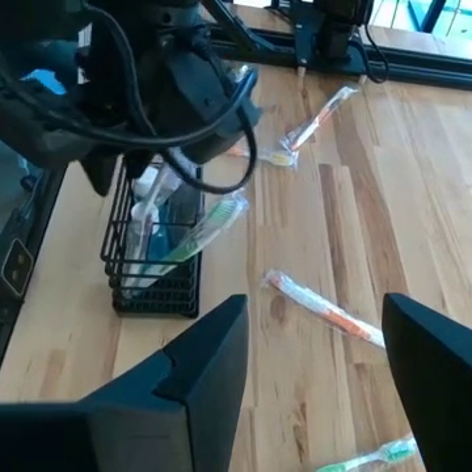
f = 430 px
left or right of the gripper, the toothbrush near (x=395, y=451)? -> Horizontally, the toothbrush near (x=395, y=451) is offset from the gripper to the right.
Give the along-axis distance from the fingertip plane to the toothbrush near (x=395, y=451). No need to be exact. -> The toothbrush near (x=395, y=451) lies ahead of the gripper tips, along the gripper axis, by 187 mm.
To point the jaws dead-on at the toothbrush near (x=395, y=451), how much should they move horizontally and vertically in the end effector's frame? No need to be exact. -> The in-plane displacement from the gripper axis to the toothbrush near (x=395, y=451) amounts to 89 mm right and 255 mm down.
